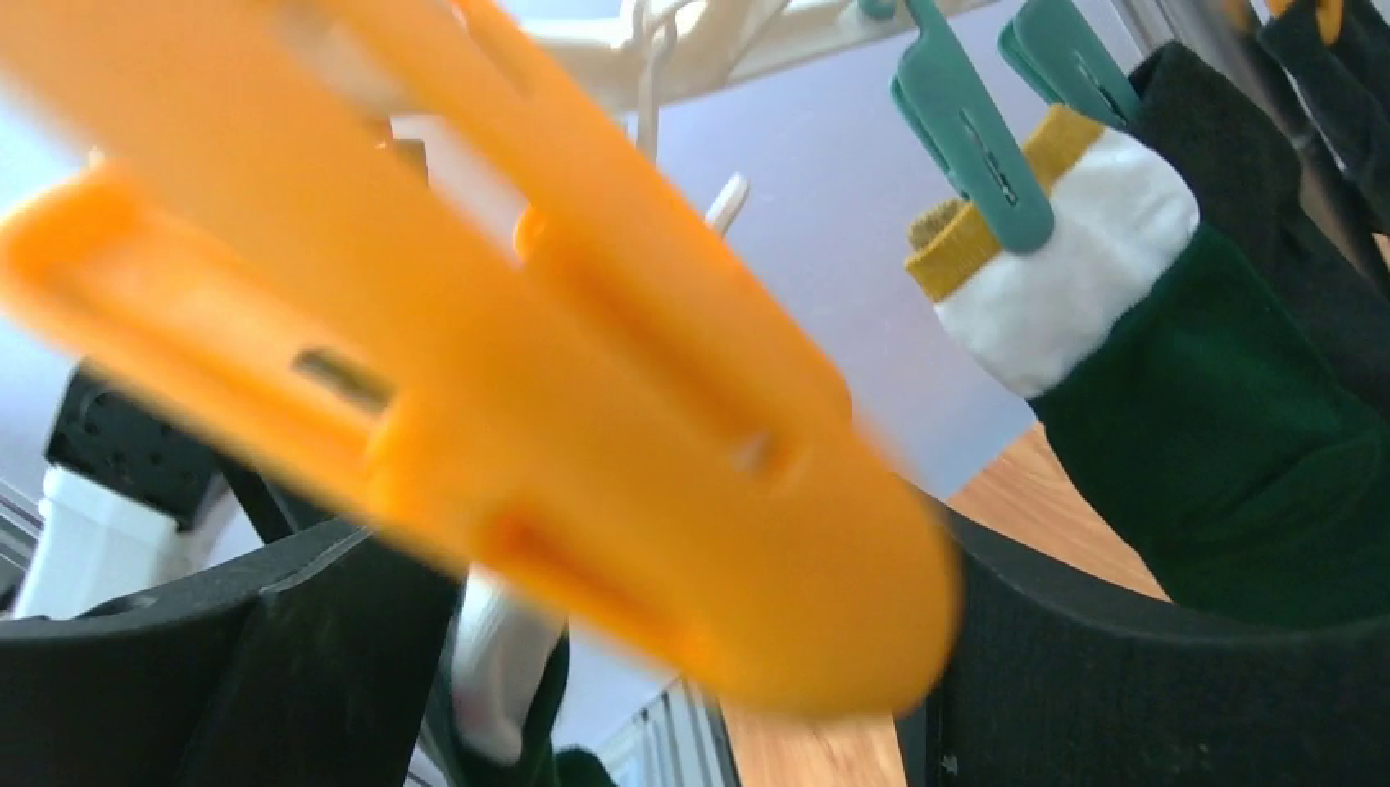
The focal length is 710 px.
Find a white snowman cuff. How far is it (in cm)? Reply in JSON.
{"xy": [1074, 263], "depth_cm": 18.9}
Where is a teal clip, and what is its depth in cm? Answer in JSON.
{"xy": [967, 131], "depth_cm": 17.9}
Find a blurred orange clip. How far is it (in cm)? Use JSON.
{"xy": [541, 410], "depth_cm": 6.4}
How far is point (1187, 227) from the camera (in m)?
0.189
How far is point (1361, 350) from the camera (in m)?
0.223
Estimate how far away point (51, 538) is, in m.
0.275
